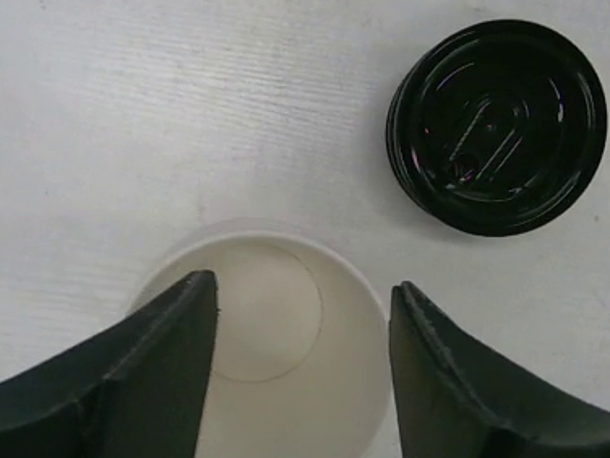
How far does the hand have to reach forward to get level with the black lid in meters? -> 0.131 m.
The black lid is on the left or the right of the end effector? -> Going by the photo, right.
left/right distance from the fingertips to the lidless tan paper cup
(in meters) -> Maybe 0.018 m left.
